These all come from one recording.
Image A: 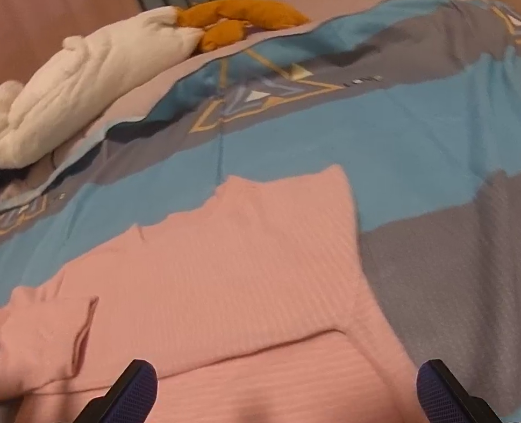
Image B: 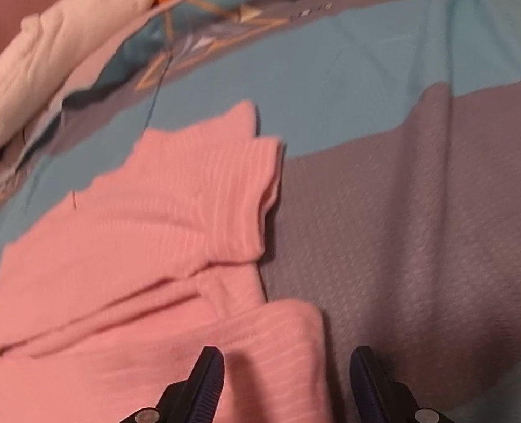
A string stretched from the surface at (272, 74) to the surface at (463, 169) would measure 20.7 centimeters.
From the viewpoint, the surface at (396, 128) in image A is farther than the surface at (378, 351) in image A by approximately 17.0 centimeters.
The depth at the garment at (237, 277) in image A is 24.5 centimeters.
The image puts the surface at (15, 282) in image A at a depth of 40.3 centimeters.
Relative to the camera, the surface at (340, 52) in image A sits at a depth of 51.0 centimeters.
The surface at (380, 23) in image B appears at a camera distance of 29.4 centimeters.
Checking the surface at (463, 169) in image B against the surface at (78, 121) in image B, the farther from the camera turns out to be the surface at (78, 121) in image B.
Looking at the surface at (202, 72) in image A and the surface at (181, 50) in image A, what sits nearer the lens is the surface at (202, 72) in image A.
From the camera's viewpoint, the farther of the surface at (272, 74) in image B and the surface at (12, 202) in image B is the surface at (12, 202) in image B.
